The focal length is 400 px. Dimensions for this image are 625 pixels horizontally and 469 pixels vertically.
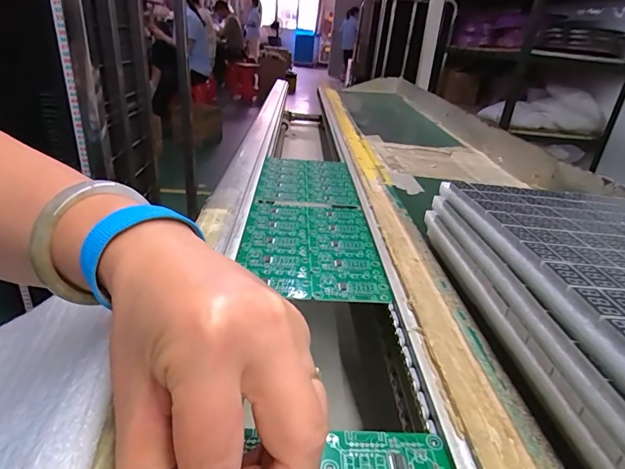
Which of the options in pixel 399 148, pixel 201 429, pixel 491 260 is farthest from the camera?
pixel 399 148

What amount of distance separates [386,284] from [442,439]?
14.0 cm

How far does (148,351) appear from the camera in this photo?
141 mm

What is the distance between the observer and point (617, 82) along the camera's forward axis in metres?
2.151

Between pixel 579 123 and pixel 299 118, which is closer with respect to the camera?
pixel 299 118

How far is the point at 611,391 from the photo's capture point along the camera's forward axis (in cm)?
16.7

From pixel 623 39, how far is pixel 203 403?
2656 millimetres

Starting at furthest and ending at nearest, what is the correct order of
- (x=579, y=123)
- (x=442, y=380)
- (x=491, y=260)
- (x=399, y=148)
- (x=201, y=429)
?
1. (x=579, y=123)
2. (x=399, y=148)
3. (x=491, y=260)
4. (x=442, y=380)
5. (x=201, y=429)

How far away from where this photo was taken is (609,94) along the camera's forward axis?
217.0 cm

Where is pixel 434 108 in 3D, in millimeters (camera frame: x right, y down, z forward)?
(330, -342, 1094)

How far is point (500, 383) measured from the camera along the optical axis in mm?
225

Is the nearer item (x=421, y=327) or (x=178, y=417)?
(x=178, y=417)

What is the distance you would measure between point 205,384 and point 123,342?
0.046 metres

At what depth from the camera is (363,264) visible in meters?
0.357

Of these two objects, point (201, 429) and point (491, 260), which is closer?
point (201, 429)

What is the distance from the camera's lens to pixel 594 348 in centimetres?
17.9

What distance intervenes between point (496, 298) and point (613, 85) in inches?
100.22

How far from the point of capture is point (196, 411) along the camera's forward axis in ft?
0.417

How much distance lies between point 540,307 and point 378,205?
10.46 inches

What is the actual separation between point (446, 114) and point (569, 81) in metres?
1.814

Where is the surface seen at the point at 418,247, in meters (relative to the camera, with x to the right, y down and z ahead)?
(0.098, 0.012, 0.372)

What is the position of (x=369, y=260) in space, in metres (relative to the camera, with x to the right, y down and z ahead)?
(0.051, 0.023, 0.364)

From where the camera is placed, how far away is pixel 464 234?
31.0 centimetres
